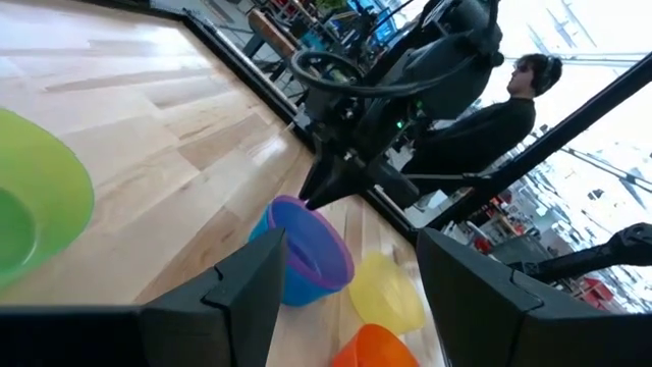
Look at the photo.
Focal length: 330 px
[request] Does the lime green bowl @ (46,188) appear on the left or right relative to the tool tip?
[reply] Left.
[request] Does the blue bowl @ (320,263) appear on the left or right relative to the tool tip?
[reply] Left.
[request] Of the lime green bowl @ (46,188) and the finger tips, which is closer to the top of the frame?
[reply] The lime green bowl @ (46,188) is nearer the top of the frame than the finger tips.
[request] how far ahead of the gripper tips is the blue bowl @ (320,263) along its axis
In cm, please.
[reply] About 25 cm along the axis.
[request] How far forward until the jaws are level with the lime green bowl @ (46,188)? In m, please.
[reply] Something like 0.10 m.
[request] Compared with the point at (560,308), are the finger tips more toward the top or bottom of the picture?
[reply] The finger tips are closer to the top edge than the point at (560,308).
